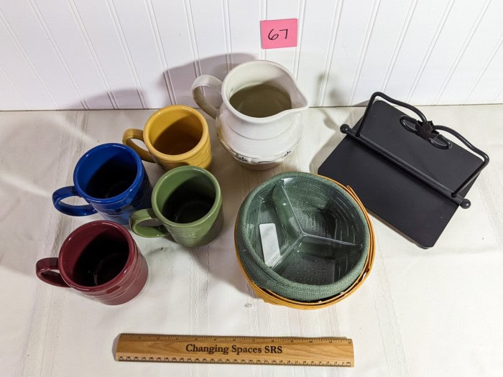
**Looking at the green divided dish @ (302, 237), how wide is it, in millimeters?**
~177 mm

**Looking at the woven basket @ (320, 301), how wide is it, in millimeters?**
~160 mm

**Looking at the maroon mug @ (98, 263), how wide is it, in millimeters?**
~132 mm

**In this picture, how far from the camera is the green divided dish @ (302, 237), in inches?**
~29.0 in

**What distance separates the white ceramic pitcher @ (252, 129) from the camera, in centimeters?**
~67.4 cm

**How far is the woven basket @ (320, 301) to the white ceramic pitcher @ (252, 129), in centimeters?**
~22.1 cm

